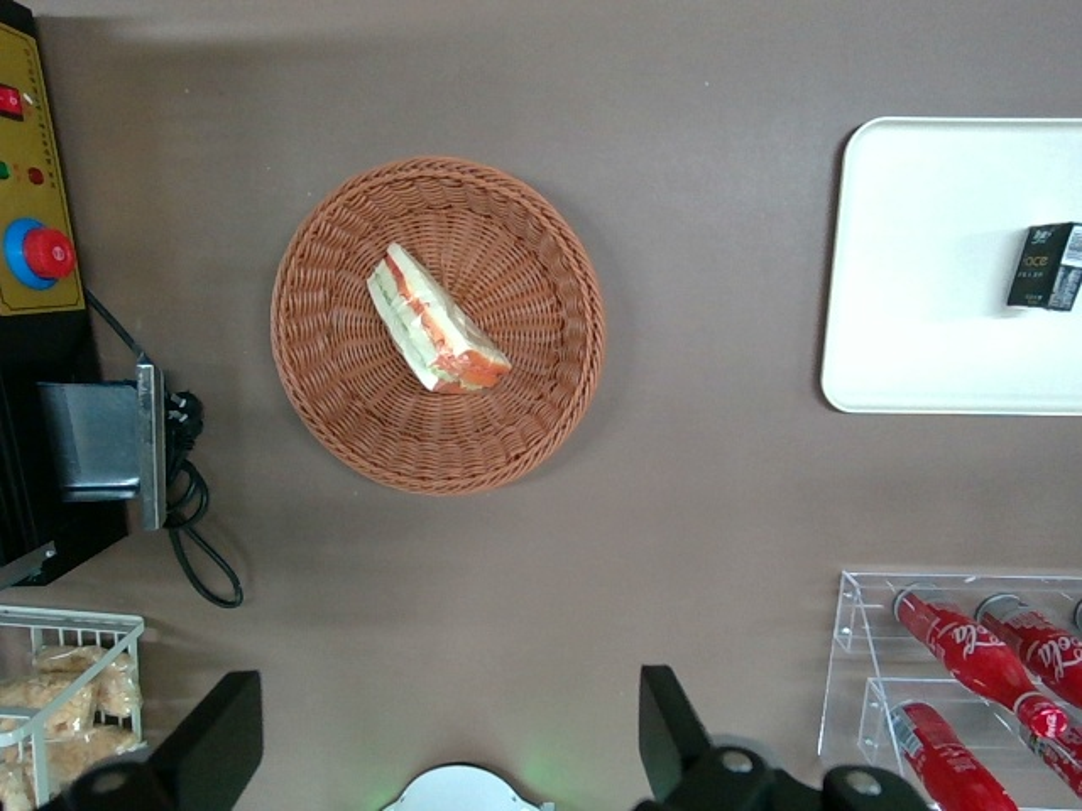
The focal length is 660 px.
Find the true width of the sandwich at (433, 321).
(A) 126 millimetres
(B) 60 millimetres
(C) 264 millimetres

(B)

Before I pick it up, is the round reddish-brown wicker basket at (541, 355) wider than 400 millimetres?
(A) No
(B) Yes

(A)

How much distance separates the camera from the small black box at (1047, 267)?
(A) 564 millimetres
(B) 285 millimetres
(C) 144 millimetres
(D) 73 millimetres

(A)

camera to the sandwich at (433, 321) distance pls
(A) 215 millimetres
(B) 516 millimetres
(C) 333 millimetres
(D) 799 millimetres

(B)

